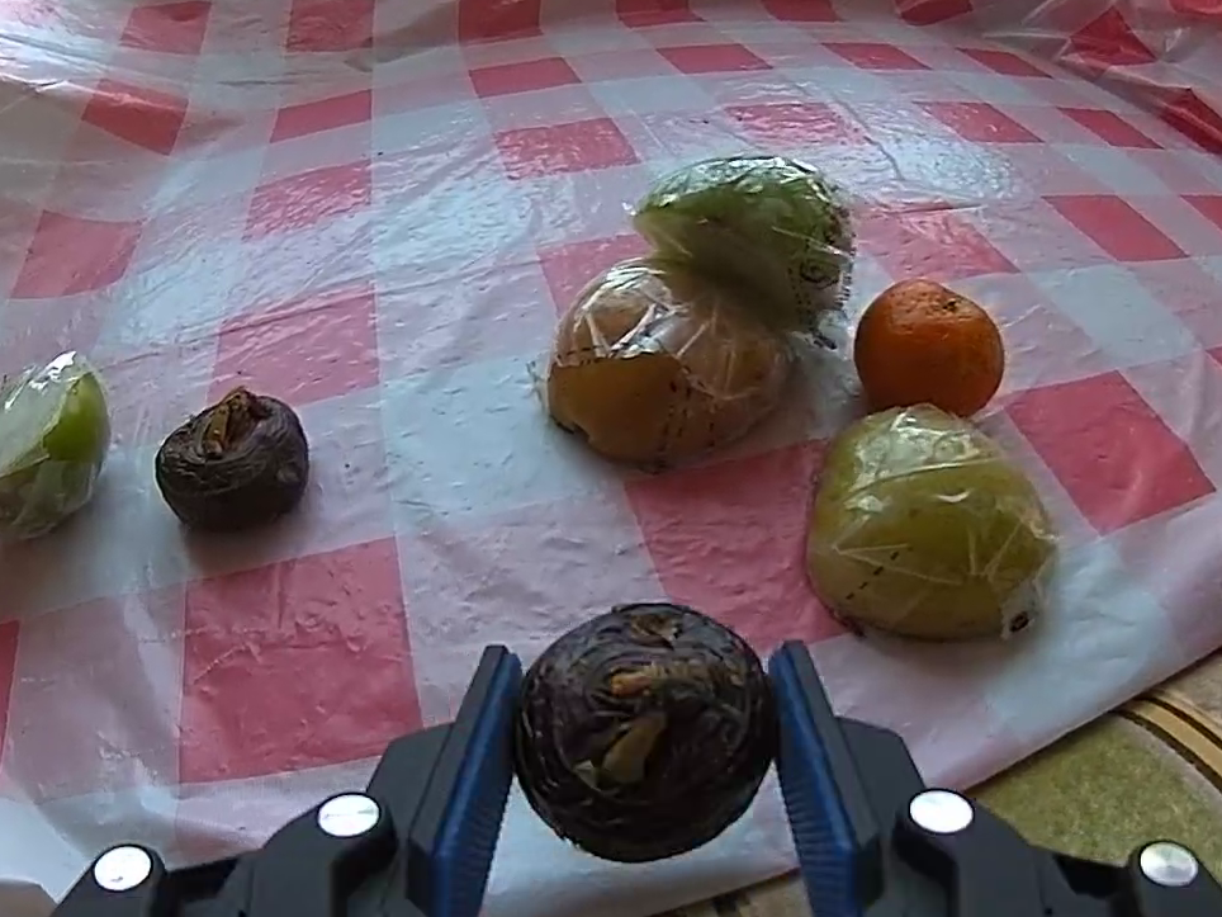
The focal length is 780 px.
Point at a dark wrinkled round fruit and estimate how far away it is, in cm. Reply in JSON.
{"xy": [648, 726], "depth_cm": 10.1}
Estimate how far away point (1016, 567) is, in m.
0.153
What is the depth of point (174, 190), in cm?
31.5
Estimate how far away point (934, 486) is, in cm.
15.6
